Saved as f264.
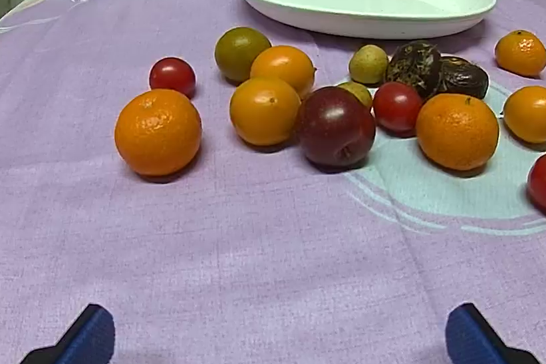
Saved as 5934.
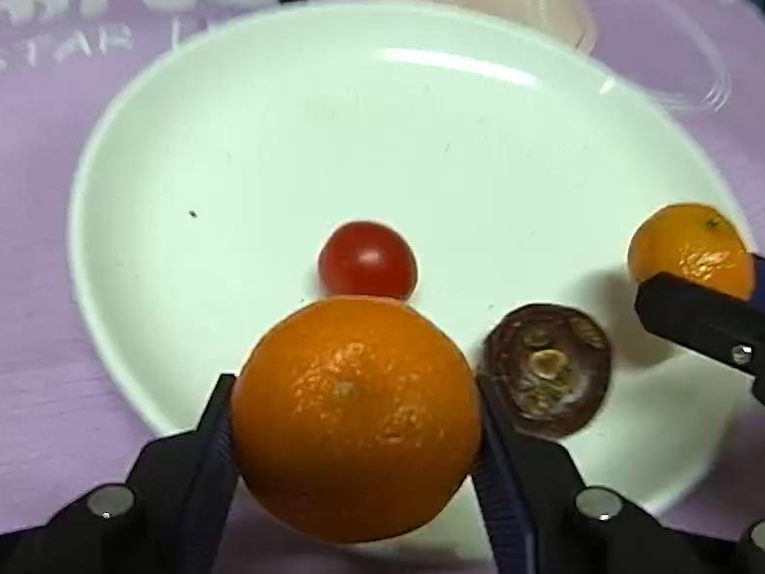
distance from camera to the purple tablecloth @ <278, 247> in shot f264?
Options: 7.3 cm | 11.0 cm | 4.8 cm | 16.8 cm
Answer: 16.8 cm
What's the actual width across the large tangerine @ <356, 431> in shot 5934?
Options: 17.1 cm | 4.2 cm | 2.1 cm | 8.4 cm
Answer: 4.2 cm
